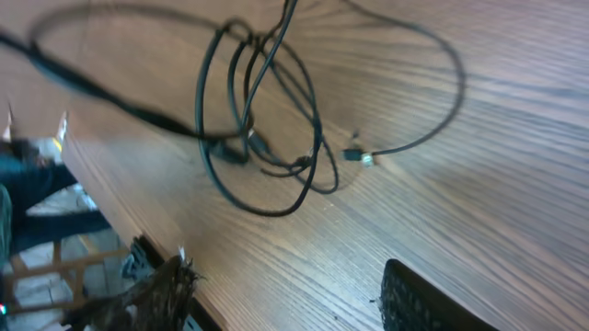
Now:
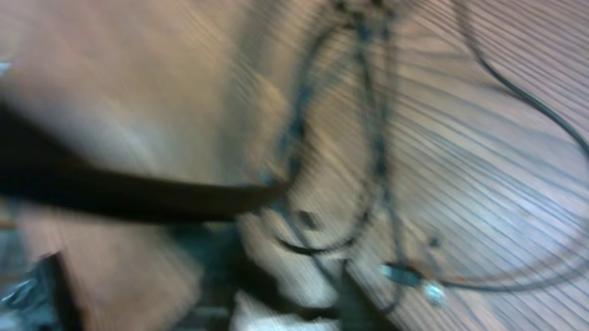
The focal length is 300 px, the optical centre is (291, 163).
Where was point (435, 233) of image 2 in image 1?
[355, 129]
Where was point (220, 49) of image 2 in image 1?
[199, 58]
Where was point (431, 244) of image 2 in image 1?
[354, 136]
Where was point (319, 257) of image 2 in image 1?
[295, 171]
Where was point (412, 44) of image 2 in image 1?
[312, 12]
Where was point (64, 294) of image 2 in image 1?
[154, 257]
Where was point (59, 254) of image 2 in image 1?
[142, 235]
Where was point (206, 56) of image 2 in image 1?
[191, 66]
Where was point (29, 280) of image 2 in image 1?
[130, 255]
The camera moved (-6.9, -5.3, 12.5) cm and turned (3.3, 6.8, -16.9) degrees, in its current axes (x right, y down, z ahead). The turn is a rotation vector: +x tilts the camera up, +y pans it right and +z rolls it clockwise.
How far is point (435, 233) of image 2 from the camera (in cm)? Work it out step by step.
Same point in image 1: (355, 129)
Lens distortion: small
Without the rotation = (355, 129) rotated by (-3.3, -6.8, 16.9) degrees = (323, 161)
Parallax in x = 323 - 435 = -112 px
Pixels from centre = 323 - 291 = 32 px
Depth = (focal length · move right - pixels from centre · move ahead) / parallax = (300 · (-6.9) - 32 · 12.5) / (-112) = (-2070 - 400) / (-112) = -2470 / (-112) = 22.1 cm
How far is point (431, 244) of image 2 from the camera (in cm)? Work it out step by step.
Same point in image 1: (354, 136)
Lens distortion: small
Without the rotation = (354, 136) rotated by (-3.3, -6.8, 16.9) degrees = (320, 167)
Parallax in x = 320 - 431 = -111 px
Pixels from centre = 320 - 291 = 29 px
Depth = (focal length · move right - pixels from centre · move ahead) / parallax = (300 · (-6.9) - 29 · 12.5) / (-111) = (-2070 - 362.5) / (-111) = -2432.5 / (-111) = 21.9 cm
